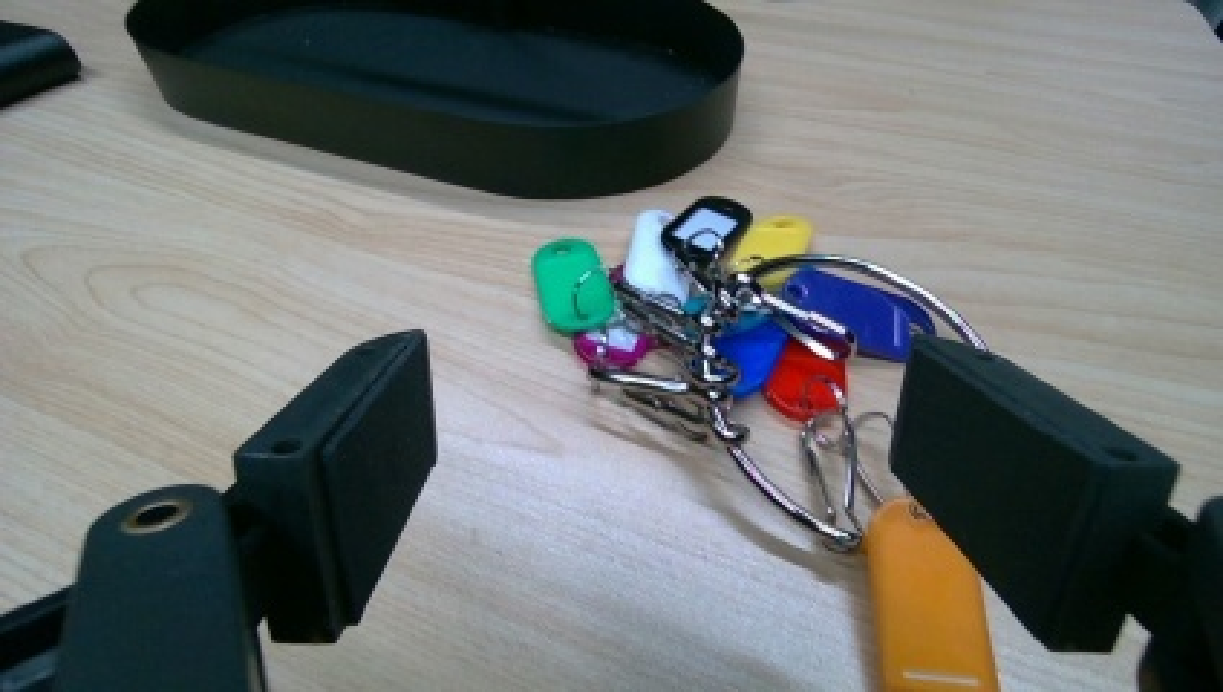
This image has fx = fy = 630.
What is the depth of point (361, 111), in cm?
23.5
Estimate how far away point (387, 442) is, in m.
0.08
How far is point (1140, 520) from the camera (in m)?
0.06
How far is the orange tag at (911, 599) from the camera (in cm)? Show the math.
Real size ≈ 2.1 cm
Opposite edges: (875, 604), (978, 590)
Apparent size = sqrt((978 - 875)^2 + (604 - 590)^2) = 104 px
Depth = focal length * real size / apparent size = 630 * 2.1 / 104 = 12.7 cm
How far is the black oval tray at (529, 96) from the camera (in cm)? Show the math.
Real size ≈ 24.6 cm
Opposite edges: (168, 99), (734, 99)
Apparent size = 734 - 168 = 566 px
Depth = focal length * real size / apparent size = 630 * 24.6 / 566 = 27.4 cm
